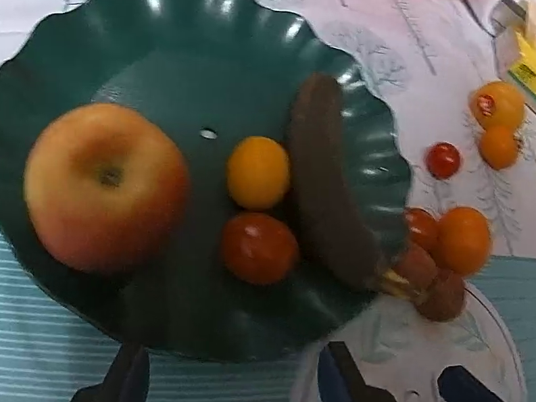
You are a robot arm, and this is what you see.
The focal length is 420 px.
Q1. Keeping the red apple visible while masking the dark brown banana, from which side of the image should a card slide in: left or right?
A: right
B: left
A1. A

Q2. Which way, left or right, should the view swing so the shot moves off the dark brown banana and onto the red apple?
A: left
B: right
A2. A

